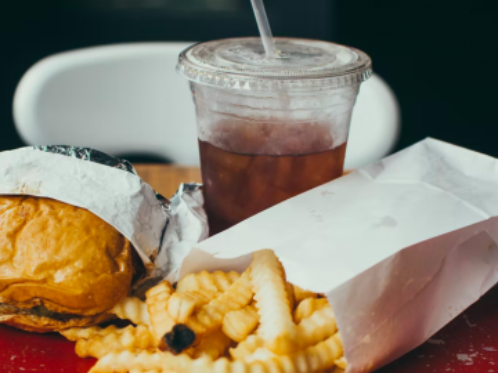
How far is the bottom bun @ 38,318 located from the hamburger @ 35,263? Approximately 3.1 centimeters
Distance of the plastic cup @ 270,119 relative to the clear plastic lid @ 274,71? Approximately 3.0 centimeters
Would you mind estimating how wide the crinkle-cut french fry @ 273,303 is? Approximately 1.3 centimeters
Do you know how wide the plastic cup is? Approximately 10.9 centimeters
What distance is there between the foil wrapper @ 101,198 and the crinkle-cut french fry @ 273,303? Approximately 10.6 centimeters
